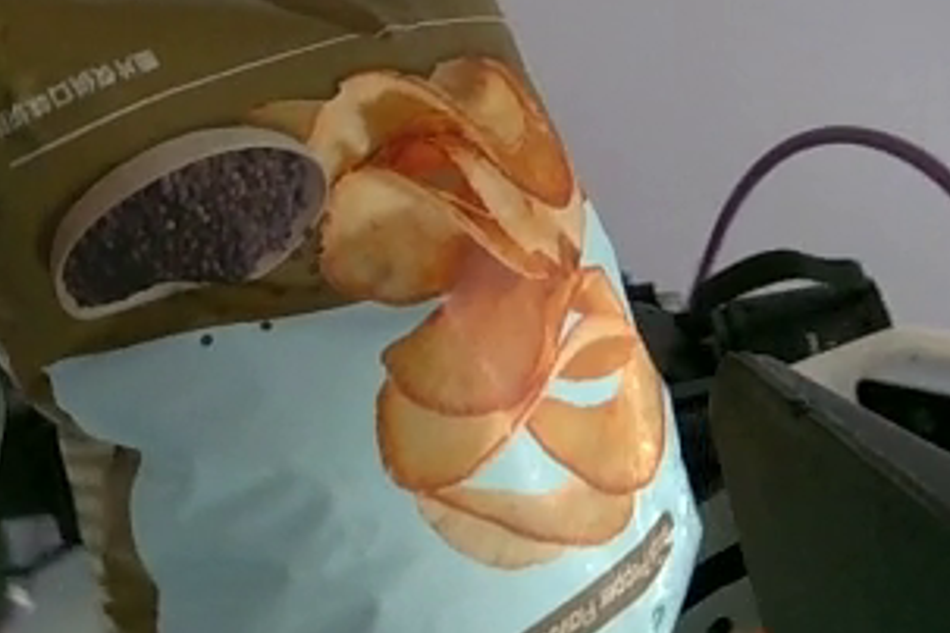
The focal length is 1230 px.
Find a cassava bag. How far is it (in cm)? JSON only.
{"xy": [264, 217], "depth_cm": 22.9}
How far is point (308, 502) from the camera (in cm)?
22.7
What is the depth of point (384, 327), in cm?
23.3
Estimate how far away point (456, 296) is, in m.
0.237
